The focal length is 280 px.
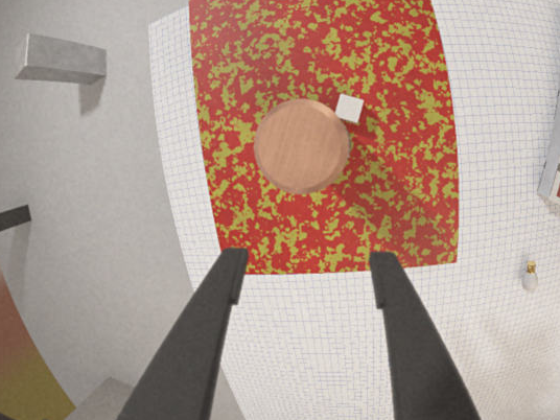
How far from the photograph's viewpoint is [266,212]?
30.4cm

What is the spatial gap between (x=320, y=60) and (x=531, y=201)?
28.1 cm

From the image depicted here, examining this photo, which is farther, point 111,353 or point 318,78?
point 111,353

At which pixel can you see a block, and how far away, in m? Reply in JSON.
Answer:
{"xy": [349, 109], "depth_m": 0.234}

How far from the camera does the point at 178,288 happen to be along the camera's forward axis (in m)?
1.362

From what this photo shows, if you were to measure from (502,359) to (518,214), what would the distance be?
0.225 metres

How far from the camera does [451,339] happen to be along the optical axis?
282mm

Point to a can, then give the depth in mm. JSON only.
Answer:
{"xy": [301, 146], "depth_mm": 144}

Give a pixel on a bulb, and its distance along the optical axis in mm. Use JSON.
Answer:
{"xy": [530, 277], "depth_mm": 221}

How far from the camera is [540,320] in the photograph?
240mm

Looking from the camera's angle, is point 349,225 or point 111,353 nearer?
point 349,225

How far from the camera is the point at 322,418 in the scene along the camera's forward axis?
373 millimetres

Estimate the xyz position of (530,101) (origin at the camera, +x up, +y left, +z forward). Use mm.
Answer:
(116, -267, 195)

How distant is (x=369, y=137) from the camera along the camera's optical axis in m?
0.256

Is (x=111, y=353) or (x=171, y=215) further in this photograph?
(x=111, y=353)

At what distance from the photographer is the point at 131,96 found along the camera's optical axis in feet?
3.830

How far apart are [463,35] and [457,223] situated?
0.202 metres

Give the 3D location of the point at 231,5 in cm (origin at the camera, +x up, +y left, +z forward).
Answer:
(23.3, 5.9, 25.5)

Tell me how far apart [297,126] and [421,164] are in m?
0.169

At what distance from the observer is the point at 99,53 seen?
1.110 m
